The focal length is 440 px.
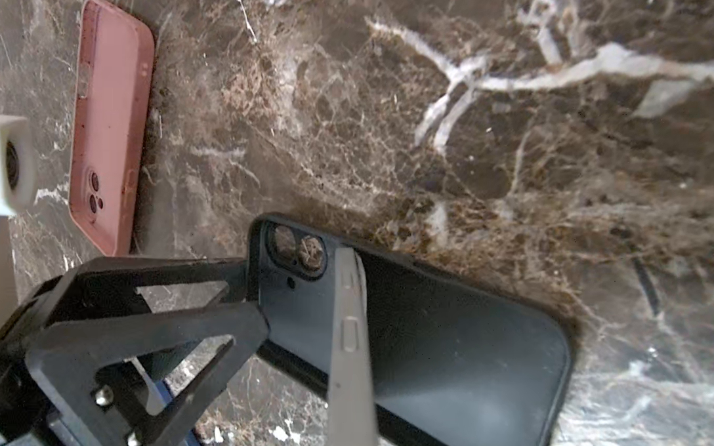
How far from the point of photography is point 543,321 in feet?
0.466

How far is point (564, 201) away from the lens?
0.457 ft

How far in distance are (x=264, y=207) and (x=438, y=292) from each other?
0.338 ft

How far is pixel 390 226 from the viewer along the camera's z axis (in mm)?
179

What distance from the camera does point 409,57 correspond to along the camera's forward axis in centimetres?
16.8

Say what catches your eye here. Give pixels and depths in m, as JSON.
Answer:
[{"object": "pink case", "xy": [107, 121], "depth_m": 0.308}]

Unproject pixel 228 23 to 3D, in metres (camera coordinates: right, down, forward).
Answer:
(-0.063, -0.091, 0.226)

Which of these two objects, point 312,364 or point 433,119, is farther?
point 312,364

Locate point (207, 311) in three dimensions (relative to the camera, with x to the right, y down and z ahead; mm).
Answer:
(-60, 33, 172)

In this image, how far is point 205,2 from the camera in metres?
0.235

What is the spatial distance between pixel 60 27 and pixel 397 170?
1.023 feet

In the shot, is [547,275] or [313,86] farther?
[313,86]

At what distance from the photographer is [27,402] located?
0.498 ft

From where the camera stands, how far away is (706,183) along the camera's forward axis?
118 millimetres

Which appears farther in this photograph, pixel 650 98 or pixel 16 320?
pixel 16 320

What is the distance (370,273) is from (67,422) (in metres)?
0.121

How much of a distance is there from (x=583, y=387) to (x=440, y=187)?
79 millimetres

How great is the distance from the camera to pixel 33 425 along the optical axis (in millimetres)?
143
